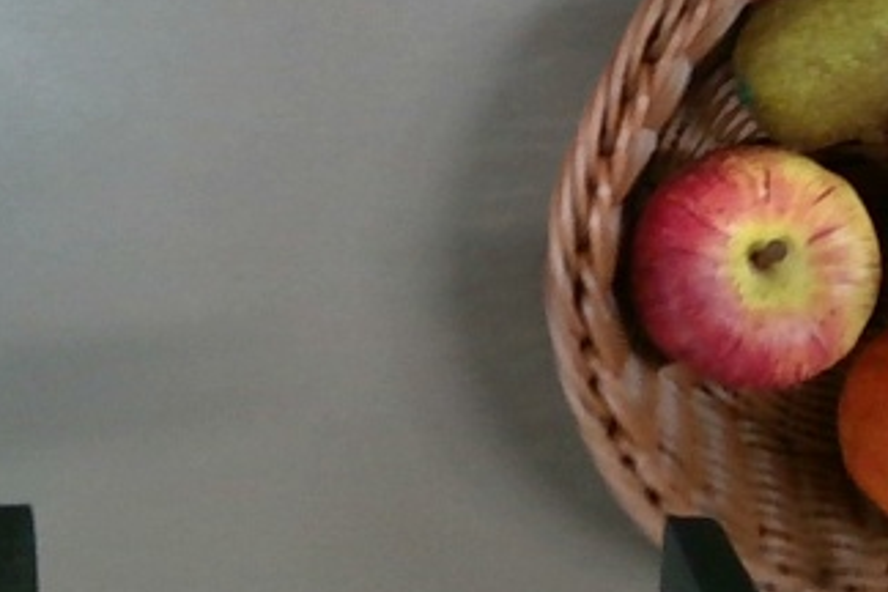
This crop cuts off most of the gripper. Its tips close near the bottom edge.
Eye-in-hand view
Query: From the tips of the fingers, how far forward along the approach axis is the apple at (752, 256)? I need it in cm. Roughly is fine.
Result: Approx. 14 cm.
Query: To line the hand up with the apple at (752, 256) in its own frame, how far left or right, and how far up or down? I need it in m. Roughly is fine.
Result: Move the gripper 0.11 m right and 0.03 m up.
